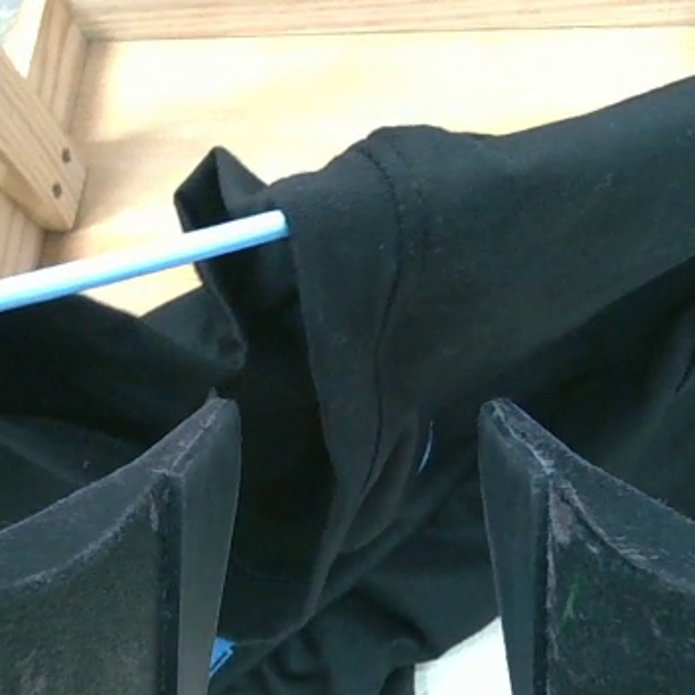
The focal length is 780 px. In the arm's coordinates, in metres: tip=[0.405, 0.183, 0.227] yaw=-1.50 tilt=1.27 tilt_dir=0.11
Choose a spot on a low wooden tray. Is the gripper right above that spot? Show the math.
Low wooden tray: pixel (279, 72)
Spot straight below the gripper: (358, 416)
Offset right in the picture ≈ -0.074 m
Offset up in the picture ≈ 0.256 m
Picture right, in the arm's axes = (cos(yaw), sin(yaw)) = (cos(-1.50), sin(-1.50)) = (0.071, -0.997)
Picture up, in the arm's axes = (-sin(yaw), cos(yaw)) = (0.997, 0.071)
Move = offset right × picture right + offset up × picture up = -0.074 × (0.071, -0.997) + 0.256 × (0.997, 0.071) = (0.250, 0.092) m
New position = tip + move = (0.405, 0.183) + (0.250, 0.092) = (0.655, 0.275) m
Length of the move = √(0.250² + 0.092²) = 0.266 m
Lined up (within 0.02 m)? 0.266 ≥ 0.02, so no
